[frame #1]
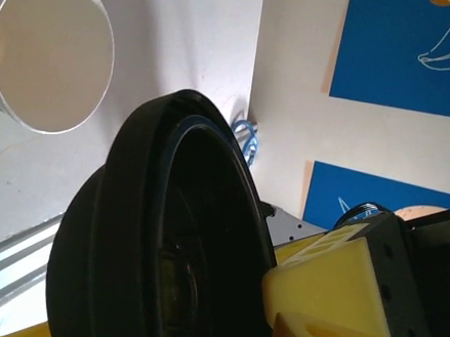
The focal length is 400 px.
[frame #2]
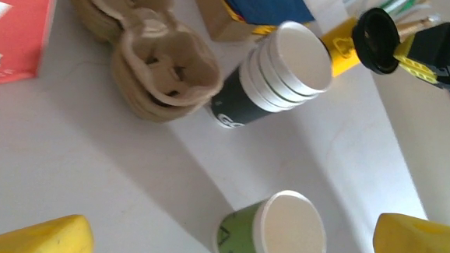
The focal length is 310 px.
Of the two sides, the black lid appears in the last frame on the right.
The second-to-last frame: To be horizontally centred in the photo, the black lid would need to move right.
